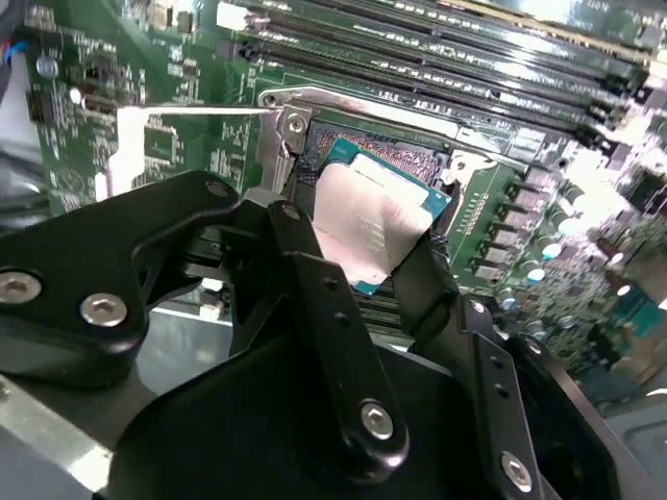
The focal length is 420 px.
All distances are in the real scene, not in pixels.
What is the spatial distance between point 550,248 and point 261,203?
0.141 meters

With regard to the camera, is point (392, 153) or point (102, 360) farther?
point (392, 153)

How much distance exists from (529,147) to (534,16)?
50 mm

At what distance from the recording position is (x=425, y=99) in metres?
0.161

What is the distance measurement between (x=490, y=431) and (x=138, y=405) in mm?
58

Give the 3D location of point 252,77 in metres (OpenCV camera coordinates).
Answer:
(-0.031, -0.066, 0.161)

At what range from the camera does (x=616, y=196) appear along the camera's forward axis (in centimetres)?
18.2

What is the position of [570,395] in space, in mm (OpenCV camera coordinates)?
(56, 35, 96)

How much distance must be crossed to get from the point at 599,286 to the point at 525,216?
6.9cm

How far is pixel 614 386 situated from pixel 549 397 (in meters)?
0.164

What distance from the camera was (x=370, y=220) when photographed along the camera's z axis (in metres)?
0.149

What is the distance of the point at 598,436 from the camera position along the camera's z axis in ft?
0.281

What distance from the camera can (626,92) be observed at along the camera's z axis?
14.9 centimetres

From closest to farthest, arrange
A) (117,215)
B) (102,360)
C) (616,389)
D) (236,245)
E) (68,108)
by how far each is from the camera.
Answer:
(102,360)
(117,215)
(236,245)
(68,108)
(616,389)

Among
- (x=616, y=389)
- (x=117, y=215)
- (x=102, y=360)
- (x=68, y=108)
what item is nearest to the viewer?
(x=102, y=360)

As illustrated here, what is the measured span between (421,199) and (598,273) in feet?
0.409

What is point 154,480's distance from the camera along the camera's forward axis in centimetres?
4.9

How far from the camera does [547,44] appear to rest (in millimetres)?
148

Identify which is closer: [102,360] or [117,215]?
[102,360]

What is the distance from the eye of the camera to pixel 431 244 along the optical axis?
5.72 inches

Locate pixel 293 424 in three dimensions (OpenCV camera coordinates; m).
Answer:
(-0.006, 0.027, 0.063)

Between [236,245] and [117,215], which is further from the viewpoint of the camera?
[236,245]

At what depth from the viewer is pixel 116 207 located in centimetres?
8.2
